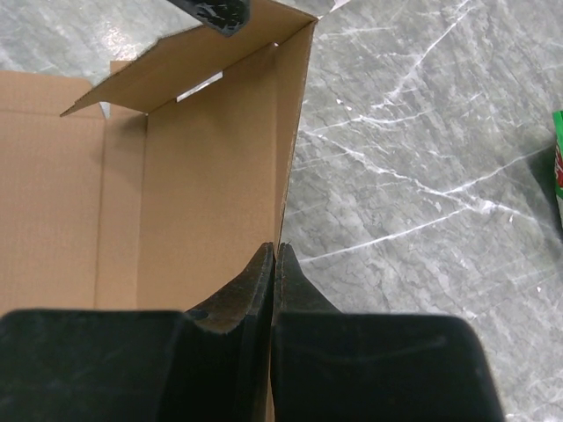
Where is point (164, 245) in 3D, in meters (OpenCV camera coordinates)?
(-0.079, 0.024, 0.222)

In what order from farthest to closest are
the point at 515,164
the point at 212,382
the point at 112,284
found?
the point at 515,164 → the point at 112,284 → the point at 212,382

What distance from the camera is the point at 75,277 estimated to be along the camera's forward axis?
230 millimetres

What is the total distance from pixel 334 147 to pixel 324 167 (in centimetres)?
2.0

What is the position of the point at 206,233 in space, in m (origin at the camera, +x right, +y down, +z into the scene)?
(-0.045, 0.013, 0.191)

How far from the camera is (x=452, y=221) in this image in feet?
1.051

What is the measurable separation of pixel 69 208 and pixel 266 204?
0.513 ft

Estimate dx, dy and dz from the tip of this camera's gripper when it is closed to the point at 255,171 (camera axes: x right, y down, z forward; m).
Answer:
(-0.010, -0.036, 0.018)

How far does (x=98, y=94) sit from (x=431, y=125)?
273 millimetres

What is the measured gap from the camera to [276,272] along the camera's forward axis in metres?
0.109

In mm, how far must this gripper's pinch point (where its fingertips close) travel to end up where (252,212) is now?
27

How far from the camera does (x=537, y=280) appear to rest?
34.2cm

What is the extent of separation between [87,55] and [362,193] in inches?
9.38

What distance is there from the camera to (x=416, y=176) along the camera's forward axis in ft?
1.027

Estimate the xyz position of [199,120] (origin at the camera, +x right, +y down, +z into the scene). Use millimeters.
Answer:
(-52, -52, 204)

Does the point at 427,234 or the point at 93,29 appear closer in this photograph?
the point at 93,29

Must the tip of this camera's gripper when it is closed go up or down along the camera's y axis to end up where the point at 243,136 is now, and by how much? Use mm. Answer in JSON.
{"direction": "up", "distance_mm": 55}

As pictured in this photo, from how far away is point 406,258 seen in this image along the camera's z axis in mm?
307

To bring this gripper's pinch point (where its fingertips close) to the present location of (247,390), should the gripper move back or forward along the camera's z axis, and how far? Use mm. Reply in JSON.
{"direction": "back", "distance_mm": 85}

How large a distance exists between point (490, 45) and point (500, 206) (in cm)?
16.0

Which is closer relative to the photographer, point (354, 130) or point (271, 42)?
point (271, 42)

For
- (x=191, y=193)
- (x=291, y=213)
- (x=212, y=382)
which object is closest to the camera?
(x=212, y=382)

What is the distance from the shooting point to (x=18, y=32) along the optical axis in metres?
0.241

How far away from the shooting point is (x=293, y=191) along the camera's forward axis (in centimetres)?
28.4

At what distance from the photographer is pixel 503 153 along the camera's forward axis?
338 mm

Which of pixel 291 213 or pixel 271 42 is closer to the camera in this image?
pixel 271 42

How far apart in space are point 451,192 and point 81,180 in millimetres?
307
